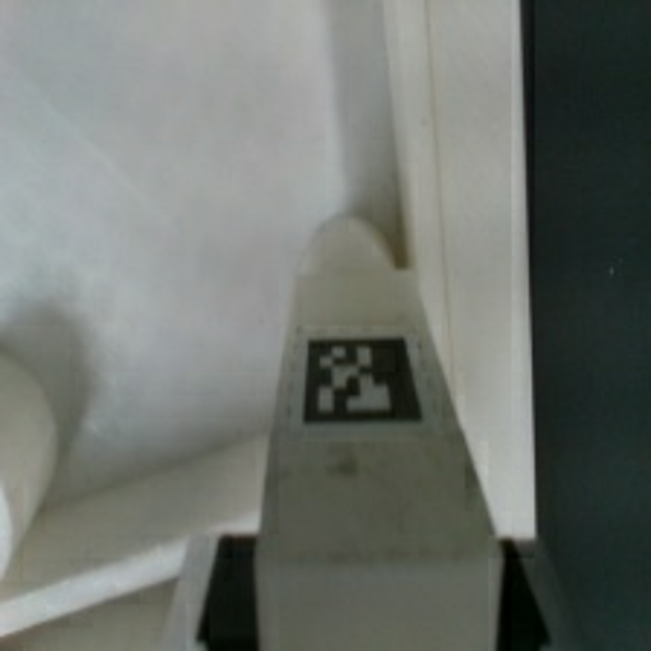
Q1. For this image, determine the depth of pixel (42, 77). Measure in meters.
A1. 0.129 m.

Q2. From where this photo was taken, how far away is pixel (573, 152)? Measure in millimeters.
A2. 141 mm.

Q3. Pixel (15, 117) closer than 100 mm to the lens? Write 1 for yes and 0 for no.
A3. 0

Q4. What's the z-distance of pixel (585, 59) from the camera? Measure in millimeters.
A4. 135 mm.

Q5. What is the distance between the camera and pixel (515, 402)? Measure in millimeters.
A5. 125 mm.

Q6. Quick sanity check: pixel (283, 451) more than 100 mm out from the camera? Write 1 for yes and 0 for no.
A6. 0

